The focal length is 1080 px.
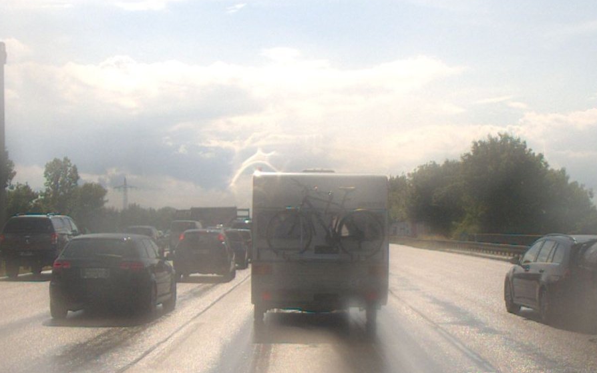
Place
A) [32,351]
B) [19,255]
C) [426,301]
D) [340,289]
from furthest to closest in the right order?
[19,255]
[426,301]
[340,289]
[32,351]

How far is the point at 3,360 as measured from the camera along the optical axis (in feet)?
39.4

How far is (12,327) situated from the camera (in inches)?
640

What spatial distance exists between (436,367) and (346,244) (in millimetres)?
4370

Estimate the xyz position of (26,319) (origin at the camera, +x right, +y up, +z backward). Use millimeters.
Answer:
(-4430, -2059, -17430)

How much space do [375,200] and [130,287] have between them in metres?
4.19

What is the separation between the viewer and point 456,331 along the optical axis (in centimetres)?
1605

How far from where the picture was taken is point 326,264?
53.9ft

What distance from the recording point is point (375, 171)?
1670 centimetres

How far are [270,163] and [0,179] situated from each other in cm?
2565

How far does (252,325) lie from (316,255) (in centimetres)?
153

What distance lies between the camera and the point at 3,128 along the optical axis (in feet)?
130

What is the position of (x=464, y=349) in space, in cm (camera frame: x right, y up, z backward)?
(212, -198, -1371)

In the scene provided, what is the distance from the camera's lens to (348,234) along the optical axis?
16226mm

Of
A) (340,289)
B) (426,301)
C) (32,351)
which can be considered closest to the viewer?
(32,351)

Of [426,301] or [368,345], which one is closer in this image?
[368,345]

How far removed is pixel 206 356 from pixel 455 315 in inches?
292

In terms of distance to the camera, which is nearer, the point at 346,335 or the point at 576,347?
the point at 576,347

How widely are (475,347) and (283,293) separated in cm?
345

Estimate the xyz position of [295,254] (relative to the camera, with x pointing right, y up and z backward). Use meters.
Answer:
(-0.04, -0.97, -16.05)

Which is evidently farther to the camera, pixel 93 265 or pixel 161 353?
pixel 93 265

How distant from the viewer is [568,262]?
56.6 feet

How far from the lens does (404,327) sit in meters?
16.6
